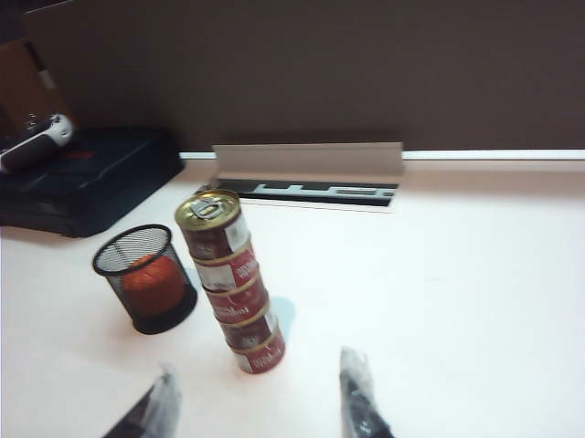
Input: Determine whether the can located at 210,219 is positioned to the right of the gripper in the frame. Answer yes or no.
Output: No
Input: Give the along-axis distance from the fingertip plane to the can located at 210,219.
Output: I'd say 0.215m.
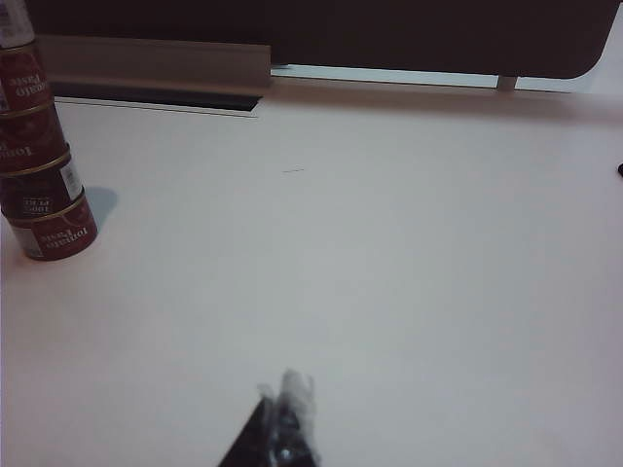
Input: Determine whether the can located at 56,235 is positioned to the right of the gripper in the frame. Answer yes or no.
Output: No
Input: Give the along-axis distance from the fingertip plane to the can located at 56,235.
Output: I'd say 0.200m.
